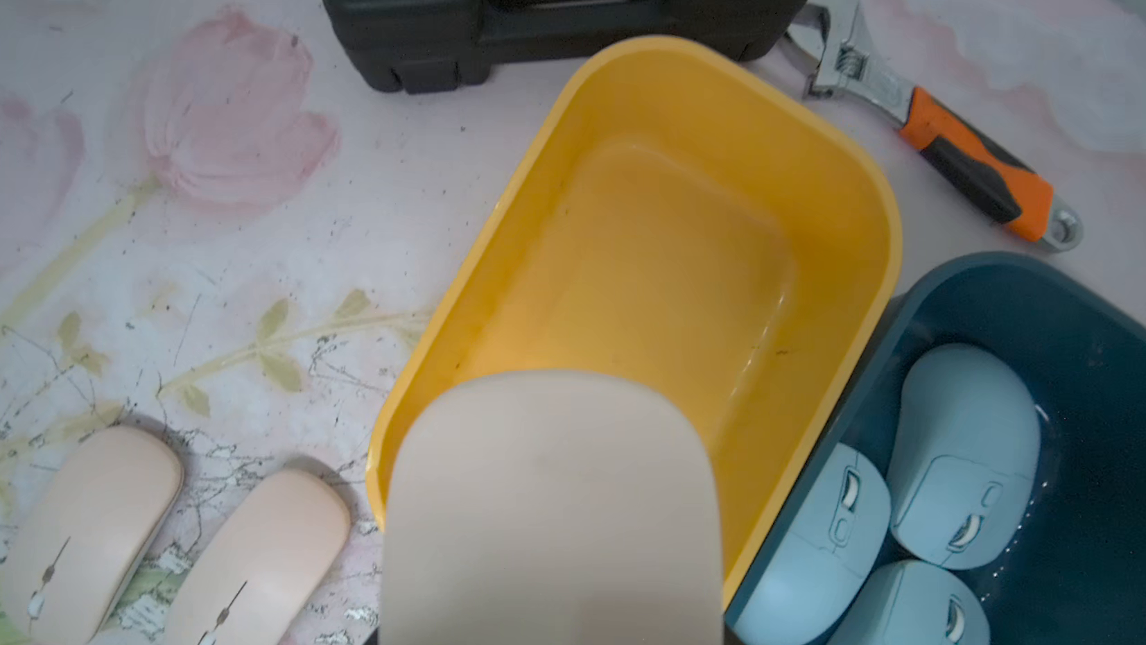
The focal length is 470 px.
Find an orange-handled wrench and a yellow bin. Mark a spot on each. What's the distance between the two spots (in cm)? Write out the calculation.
Orange-handled wrench: at (999, 184), depth ≈ 25.4 cm
Yellow bin: at (684, 256), depth ≈ 26.2 cm
Offset in the image plane ≈ 17.4 cm
Depth offset = 26.2 - 25.4 = 0.8 cm
Distance = √(offset in the image plane² + depth offset²) = √(17.4² + 0.8²) = 17.4 cm
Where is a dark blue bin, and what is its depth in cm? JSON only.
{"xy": [1091, 591], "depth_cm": 22.2}
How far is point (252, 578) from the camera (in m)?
0.231
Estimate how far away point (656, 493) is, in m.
0.075
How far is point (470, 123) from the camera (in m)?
0.267
